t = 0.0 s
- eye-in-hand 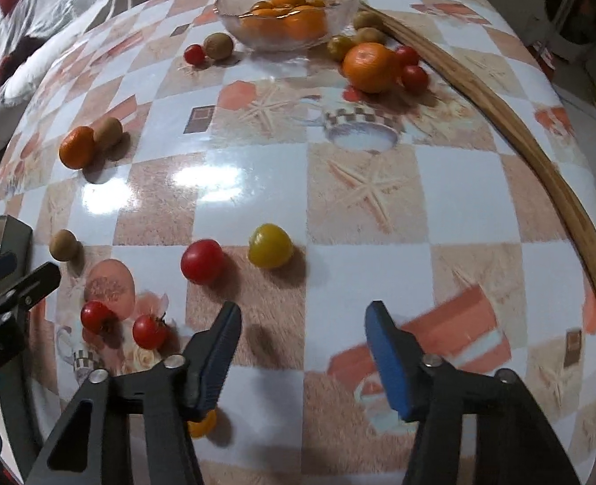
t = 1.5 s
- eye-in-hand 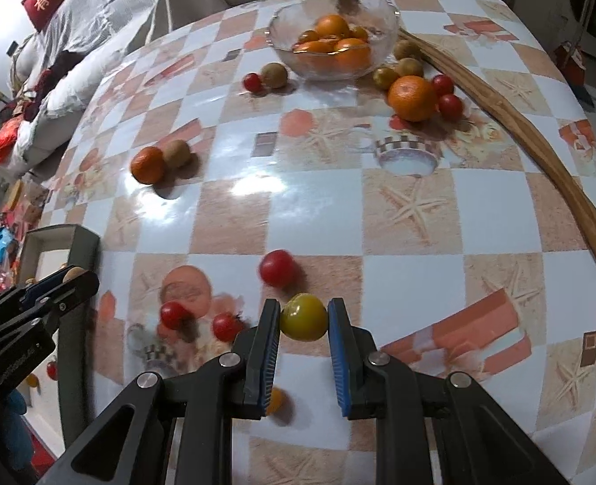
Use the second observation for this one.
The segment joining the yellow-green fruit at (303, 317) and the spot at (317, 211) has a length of 0.096 m.
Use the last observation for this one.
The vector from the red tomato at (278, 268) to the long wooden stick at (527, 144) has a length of 0.208 m.
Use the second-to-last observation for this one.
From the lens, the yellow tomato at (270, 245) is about 0.125 m away.
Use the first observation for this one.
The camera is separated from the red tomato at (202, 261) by 0.127 m.
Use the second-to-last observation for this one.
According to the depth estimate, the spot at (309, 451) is 0.112 m from the camera.
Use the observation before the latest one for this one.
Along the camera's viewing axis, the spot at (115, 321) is 0.142 m out.
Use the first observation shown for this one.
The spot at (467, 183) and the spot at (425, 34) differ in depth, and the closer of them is the spot at (467, 183).
